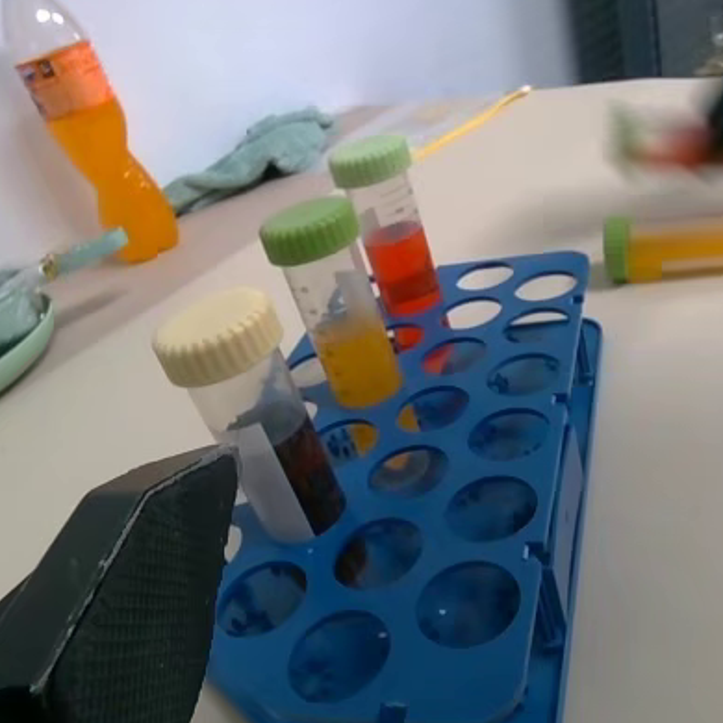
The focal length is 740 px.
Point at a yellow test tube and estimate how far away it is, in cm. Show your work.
Location: (653, 249)
Edges: (719, 213), (722, 269)
Size in the image = √((722 - 719)² + (269 - 213)²) = 56 px
Actual size ≈ 2.9 cm
Depth = focal length × actual size / size in the image = 740 × 2.9 / 56 = 38.3 cm
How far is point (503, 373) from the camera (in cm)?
27.7
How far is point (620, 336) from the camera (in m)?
0.36
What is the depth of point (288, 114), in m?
0.93
